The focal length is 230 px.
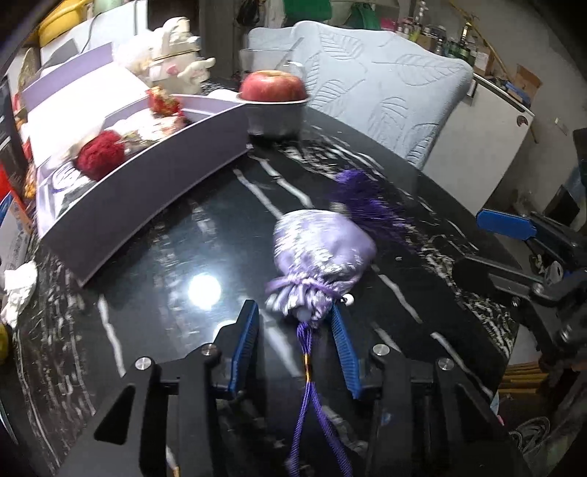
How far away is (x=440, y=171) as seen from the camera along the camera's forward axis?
48.96 inches

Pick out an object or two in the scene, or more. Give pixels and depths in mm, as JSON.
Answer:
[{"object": "lilac satin drawstring pouch", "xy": [323, 253], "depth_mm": 119}, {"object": "black marble bench", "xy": [183, 257], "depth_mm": 147}]

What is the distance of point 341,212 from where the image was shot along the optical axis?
184 millimetres

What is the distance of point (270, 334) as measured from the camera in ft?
0.398

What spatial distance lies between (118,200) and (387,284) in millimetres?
205

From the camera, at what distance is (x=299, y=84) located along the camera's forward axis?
204 millimetres

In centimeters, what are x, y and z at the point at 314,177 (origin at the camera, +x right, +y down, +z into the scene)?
(2.2, -6.9, 21.2)

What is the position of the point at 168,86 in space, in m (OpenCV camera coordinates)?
(-0.213, -0.279, 0.269)

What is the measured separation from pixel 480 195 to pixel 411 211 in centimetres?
146.5

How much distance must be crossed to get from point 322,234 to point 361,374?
0.079 m

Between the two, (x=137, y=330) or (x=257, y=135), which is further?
(x=257, y=135)

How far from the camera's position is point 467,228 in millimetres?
194

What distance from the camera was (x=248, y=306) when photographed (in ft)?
0.377

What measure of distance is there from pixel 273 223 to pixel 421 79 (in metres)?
0.410

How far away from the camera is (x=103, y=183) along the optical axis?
0.361 ft

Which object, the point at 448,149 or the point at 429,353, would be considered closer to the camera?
the point at 429,353

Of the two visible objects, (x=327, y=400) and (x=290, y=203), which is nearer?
(x=327, y=400)

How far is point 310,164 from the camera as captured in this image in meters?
0.227
